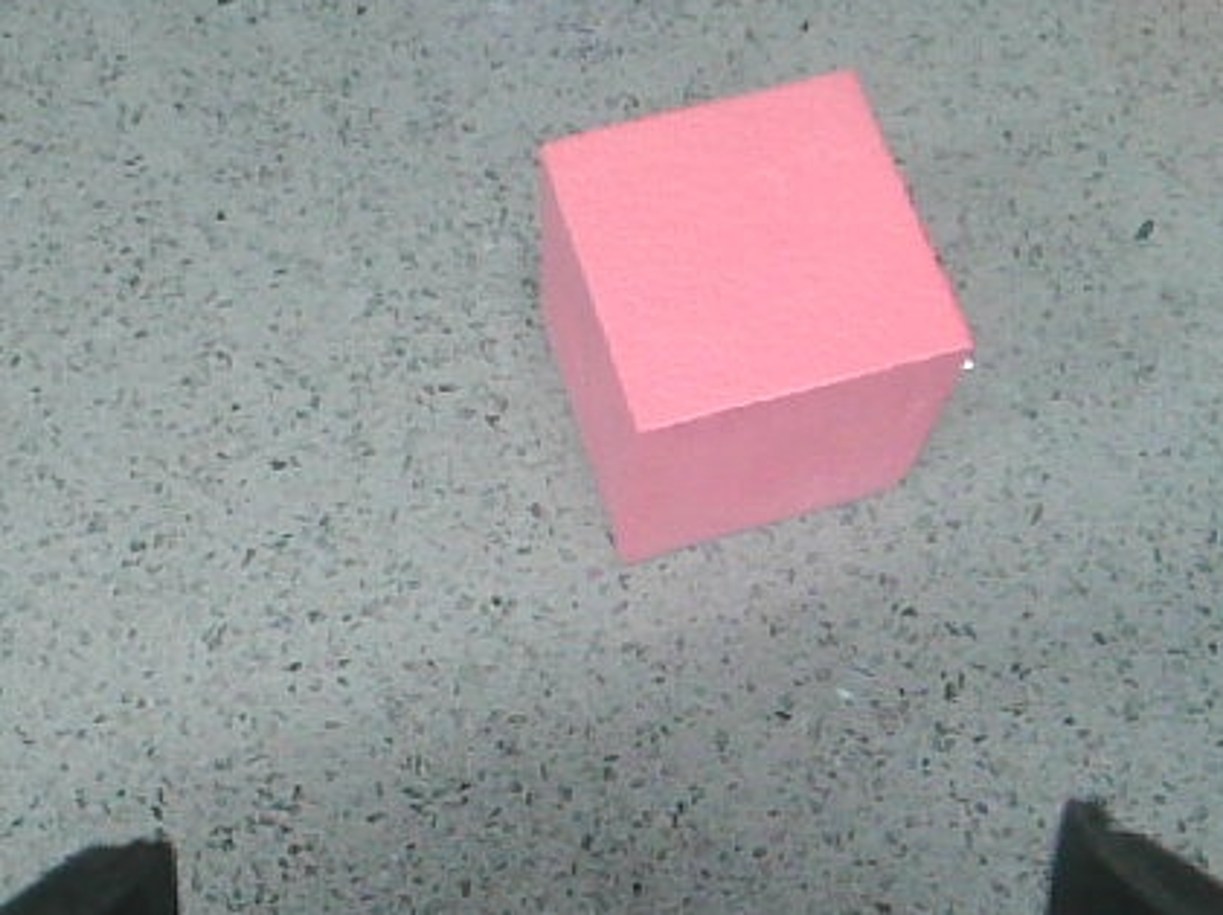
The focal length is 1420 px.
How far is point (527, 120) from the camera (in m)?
0.320
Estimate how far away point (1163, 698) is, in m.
0.278
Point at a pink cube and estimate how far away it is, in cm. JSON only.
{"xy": [762, 344], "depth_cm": 23.8}
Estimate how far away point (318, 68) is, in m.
0.324
